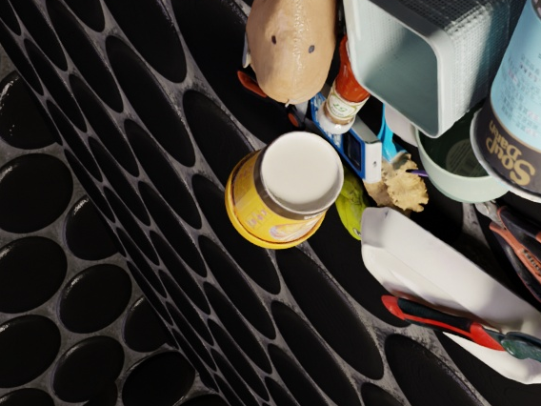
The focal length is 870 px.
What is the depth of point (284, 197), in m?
0.912
